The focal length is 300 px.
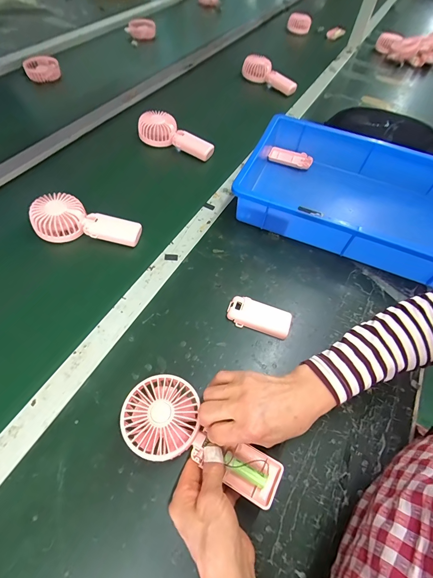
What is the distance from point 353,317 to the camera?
1.565 ft

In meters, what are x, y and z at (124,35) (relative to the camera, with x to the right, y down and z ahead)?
(-0.315, -0.867, 1.026)

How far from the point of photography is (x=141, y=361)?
407 millimetres

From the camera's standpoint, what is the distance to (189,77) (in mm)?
1062

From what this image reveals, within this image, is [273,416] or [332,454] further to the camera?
[332,454]

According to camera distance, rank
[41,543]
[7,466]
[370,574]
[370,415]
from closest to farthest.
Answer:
1. [370,574]
2. [41,543]
3. [7,466]
4. [370,415]

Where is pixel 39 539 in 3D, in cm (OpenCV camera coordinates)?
(-17.7, 25.1, 30.0)

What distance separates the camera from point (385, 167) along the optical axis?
2.149 ft

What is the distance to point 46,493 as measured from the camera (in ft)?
1.053

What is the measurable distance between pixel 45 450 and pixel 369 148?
76.9 centimetres

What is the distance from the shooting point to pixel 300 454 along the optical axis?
1.191 feet

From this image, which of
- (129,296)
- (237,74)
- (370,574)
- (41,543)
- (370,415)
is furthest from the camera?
(237,74)

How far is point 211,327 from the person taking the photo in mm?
445

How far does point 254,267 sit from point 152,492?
35.0 cm

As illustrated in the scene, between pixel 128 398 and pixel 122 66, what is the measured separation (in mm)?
1187

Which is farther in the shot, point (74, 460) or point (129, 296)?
point (129, 296)

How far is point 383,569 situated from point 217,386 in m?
0.188

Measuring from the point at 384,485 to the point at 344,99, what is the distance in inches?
42.70

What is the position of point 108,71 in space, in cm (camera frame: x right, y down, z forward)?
(-37.7, -75.6, 104.4)

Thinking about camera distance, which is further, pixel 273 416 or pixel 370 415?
pixel 370 415

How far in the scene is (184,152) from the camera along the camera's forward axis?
0.706 meters

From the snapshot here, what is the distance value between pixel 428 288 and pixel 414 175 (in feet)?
0.944

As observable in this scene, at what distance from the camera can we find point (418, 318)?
0.331m
